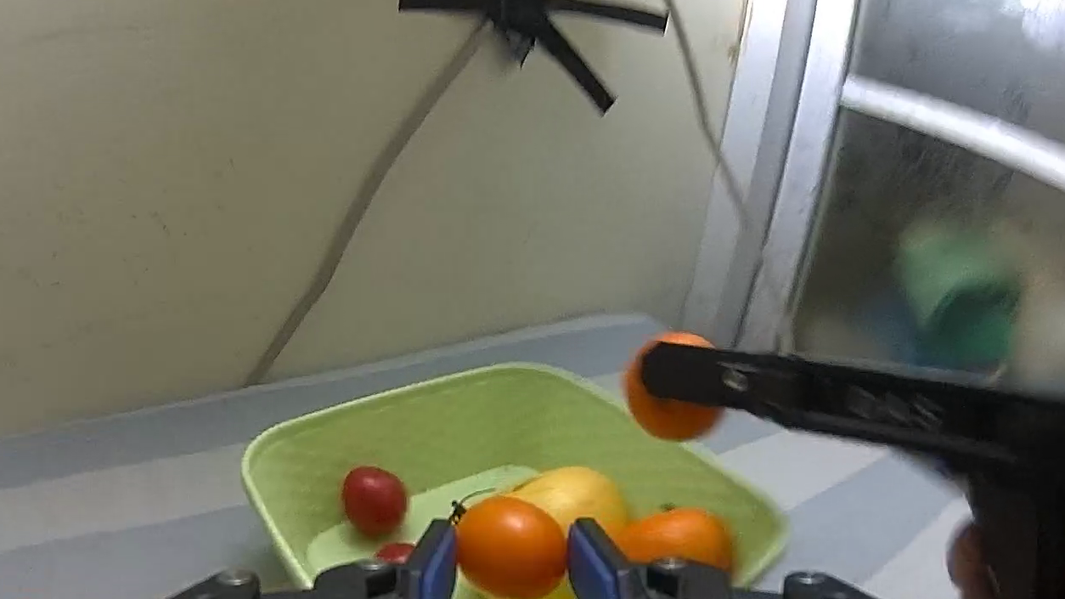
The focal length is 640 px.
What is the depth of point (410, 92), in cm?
37.3
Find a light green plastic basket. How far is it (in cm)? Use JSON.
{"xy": [371, 429], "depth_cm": 28.3}
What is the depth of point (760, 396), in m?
0.17
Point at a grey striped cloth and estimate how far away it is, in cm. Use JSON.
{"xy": [40, 527], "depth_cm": 24.2}
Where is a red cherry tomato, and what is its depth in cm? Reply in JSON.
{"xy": [375, 501], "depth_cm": 26.1}
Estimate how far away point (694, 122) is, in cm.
52.4
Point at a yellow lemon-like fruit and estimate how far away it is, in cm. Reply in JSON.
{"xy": [583, 494], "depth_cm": 21.7}
